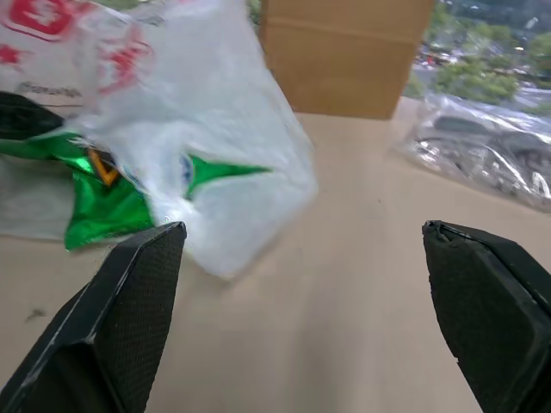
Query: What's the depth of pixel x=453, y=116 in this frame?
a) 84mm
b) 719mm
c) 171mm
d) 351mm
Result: d
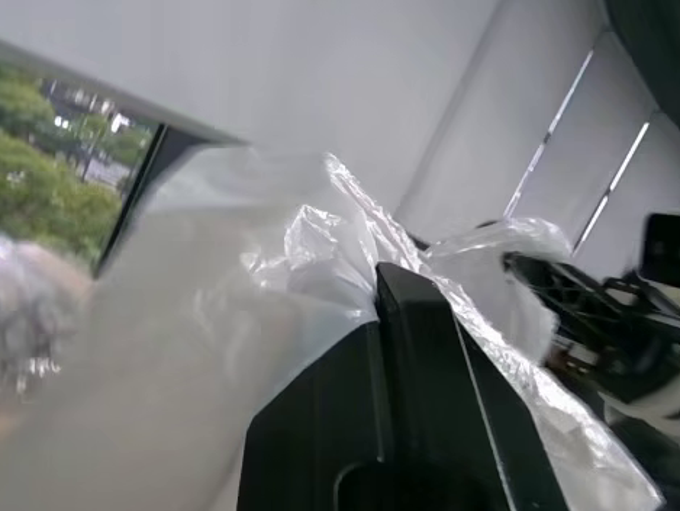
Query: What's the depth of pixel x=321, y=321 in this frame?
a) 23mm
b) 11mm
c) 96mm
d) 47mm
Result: c
